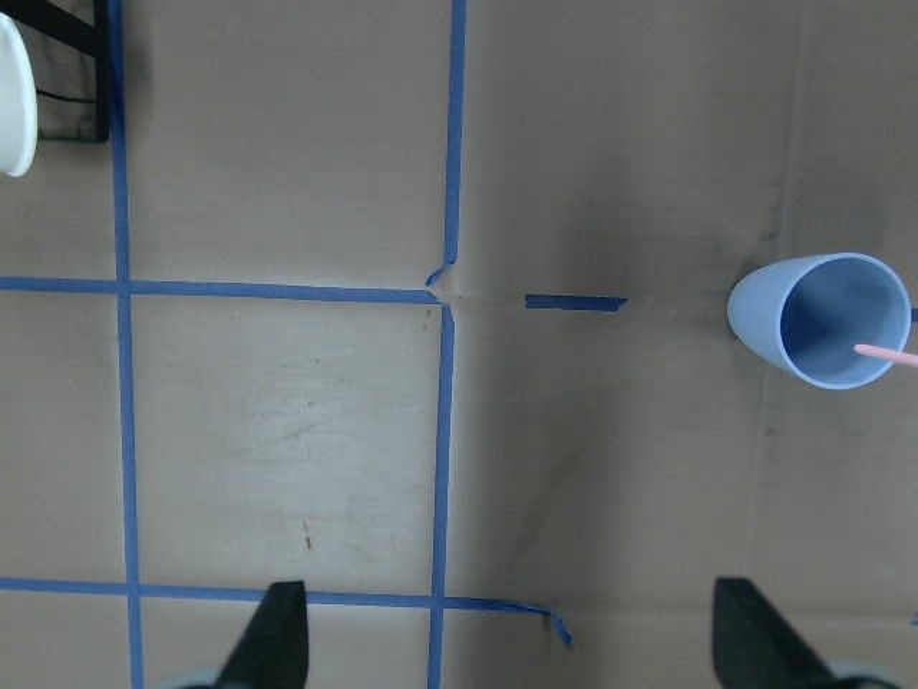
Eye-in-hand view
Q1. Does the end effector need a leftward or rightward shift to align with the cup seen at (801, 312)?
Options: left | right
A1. right

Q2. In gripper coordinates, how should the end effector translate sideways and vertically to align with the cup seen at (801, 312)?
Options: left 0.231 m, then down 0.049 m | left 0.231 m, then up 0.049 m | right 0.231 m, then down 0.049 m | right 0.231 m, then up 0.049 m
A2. right 0.231 m, then up 0.049 m

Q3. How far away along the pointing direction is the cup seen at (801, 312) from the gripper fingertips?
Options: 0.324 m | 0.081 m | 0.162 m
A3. 0.324 m

